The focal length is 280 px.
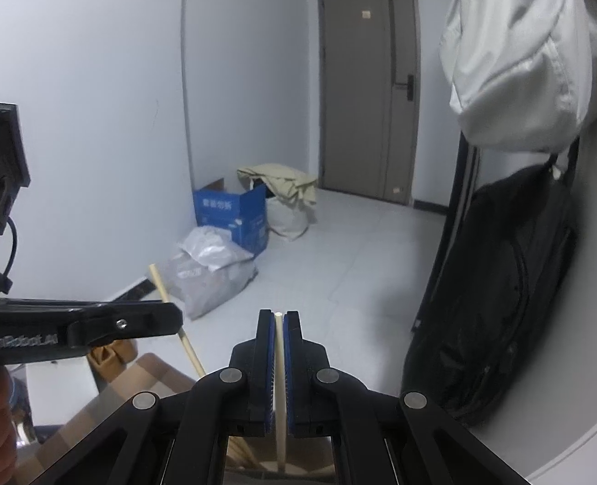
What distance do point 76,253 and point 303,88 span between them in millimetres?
1989

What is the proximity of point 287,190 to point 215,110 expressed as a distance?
0.582 m

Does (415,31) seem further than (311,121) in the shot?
No

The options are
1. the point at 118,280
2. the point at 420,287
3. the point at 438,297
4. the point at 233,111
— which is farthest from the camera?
the point at 233,111

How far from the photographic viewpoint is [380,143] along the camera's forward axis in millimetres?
2164

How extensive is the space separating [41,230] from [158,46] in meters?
0.873

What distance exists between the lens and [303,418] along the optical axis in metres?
0.066

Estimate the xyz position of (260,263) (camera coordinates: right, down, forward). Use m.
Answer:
(-0.196, 0.107, 1.444)

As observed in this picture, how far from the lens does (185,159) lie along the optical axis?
1.210 metres

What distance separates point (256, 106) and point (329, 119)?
34.23 inches

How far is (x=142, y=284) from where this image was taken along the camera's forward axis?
1.124 meters

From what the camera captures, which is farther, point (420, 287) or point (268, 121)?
point (268, 121)

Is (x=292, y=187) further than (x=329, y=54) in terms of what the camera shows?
No

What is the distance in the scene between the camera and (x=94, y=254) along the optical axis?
888 mm

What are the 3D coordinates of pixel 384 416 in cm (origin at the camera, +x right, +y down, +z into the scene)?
(2.5, 4.9, 6.6)

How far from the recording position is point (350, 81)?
201.5cm

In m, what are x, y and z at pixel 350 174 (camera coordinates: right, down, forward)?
(0.462, -0.598, 2.414)

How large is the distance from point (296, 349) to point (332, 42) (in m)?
2.493

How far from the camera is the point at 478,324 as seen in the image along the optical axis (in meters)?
0.268

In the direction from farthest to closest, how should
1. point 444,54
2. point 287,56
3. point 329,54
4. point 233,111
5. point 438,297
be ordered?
point 329,54 > point 287,56 > point 233,111 > point 438,297 > point 444,54

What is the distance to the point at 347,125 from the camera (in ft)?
7.252

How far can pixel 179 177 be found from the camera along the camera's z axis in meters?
1.208

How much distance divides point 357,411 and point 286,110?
82.75 inches
